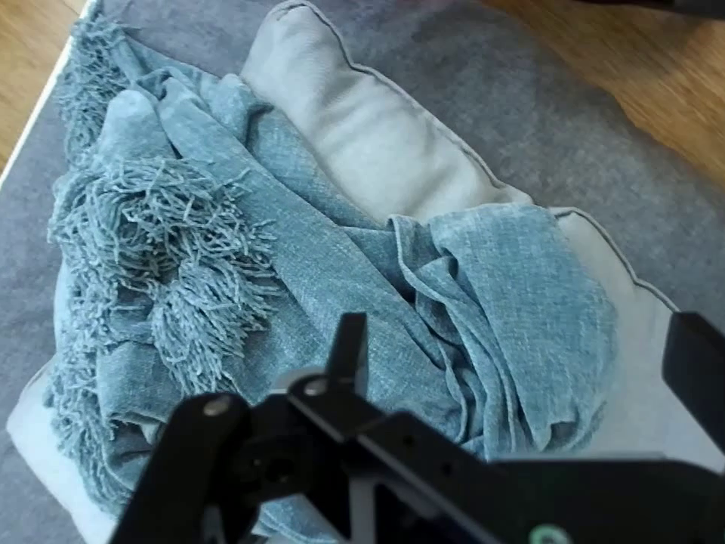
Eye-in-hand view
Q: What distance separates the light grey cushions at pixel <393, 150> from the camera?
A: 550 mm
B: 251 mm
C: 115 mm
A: A
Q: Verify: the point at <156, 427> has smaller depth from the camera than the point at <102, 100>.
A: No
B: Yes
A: B
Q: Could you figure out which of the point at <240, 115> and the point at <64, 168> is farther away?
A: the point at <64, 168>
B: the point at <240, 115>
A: A
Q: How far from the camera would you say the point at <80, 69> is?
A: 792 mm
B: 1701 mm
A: A
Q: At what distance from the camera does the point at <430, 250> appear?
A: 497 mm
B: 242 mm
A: A
